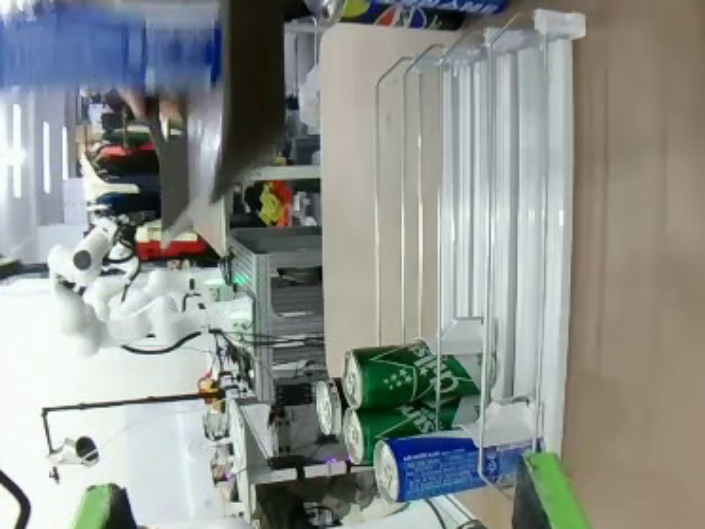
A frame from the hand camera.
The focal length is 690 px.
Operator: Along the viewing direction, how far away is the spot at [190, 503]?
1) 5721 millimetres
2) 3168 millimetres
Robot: 2)
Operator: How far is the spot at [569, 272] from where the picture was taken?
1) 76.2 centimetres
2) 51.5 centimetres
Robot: 2)
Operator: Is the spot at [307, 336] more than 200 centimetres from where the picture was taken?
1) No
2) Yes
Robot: 2)
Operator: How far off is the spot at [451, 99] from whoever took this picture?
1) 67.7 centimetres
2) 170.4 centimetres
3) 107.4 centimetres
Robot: 1)
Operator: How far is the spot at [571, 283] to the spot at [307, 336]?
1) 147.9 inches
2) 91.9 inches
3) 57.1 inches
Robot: 2)
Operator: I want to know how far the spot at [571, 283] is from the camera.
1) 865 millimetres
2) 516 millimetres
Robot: 2)
